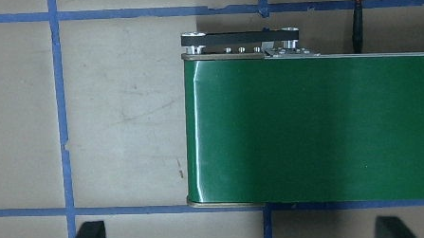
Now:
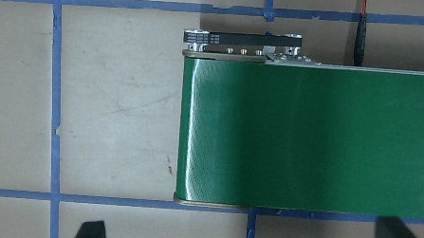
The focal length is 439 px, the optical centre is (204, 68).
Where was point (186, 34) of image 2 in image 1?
[183, 38]
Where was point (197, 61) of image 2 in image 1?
[197, 63]
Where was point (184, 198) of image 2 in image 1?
[197, 201]
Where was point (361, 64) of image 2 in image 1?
[361, 50]
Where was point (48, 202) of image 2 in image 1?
[64, 217]
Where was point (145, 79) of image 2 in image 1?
[148, 86]
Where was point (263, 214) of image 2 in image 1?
[277, 209]
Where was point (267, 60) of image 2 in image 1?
[266, 56]
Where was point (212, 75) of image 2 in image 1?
[212, 76]
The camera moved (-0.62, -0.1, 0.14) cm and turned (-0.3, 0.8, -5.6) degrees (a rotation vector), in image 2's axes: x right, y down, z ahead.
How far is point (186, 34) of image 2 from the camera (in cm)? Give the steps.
Match in image 1: (183, 38)
Lens distortion: small
Without the rotation = (183, 38) rotated by (0.3, -0.8, 5.6) degrees = (180, 33)
Disparity in x = 180 − 186 = -6 px, too small to triangulate
Estimated depth ≈ 44.0 cm
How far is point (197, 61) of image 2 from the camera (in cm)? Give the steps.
Match in image 1: (197, 63)
Lens distortion: small
Without the rotation = (197, 63) rotated by (0.3, -0.8, 5.6) degrees = (192, 60)
Disparity in x = 192 − 197 = -5 px, too small to triangulate
Estimated depth ≈ 42.8 cm
